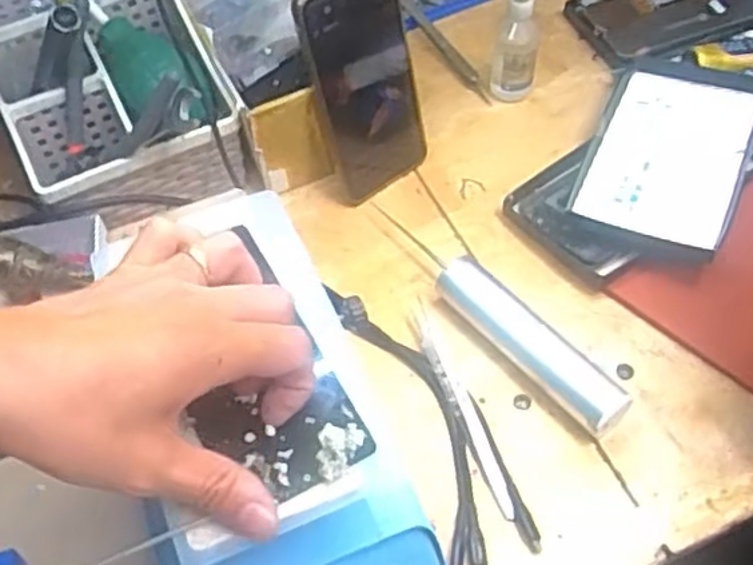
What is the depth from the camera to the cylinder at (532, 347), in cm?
53.2
